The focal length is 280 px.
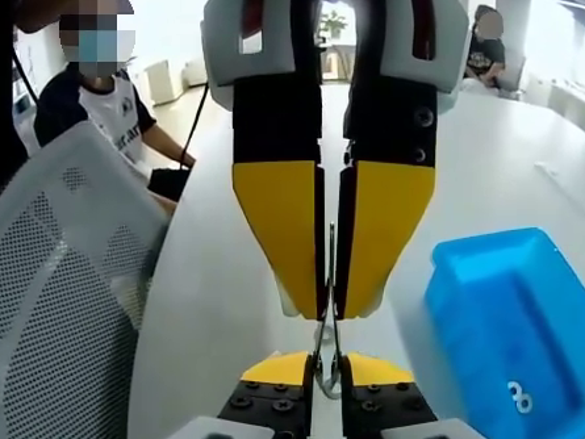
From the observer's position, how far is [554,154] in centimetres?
37.6

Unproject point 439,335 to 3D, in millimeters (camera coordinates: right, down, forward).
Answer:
(105, 85, 169)

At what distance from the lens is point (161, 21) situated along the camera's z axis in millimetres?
3114

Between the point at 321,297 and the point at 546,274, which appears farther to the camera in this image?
the point at 546,274

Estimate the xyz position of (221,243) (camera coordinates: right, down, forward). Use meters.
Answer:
(-0.070, 0.023, 0.267)

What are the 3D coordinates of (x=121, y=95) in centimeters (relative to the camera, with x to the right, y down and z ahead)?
(-51.4, -36.2, 64.7)

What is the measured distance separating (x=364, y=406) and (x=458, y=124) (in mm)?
571

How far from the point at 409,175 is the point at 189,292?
0.213 metres

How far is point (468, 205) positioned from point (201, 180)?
0.341 meters

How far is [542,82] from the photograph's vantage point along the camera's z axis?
179.1cm

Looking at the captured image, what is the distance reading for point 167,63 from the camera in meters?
3.189

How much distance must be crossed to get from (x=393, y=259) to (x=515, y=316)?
193mm

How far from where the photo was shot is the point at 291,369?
0.086m

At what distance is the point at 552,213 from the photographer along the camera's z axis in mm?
249

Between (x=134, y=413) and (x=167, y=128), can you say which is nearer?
(x=134, y=413)

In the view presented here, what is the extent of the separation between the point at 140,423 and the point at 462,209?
14.50 inches

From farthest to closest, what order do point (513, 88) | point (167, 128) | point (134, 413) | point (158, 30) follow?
1. point (158, 30)
2. point (167, 128)
3. point (513, 88)
4. point (134, 413)

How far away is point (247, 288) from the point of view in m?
0.224

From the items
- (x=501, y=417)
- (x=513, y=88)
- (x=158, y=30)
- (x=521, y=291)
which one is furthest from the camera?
(x=158, y=30)

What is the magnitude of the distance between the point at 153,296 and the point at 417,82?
25.0 cm

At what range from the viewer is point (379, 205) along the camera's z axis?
6.6 cm

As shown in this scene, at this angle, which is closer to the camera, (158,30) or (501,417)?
(501,417)

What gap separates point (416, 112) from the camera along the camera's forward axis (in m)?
0.061
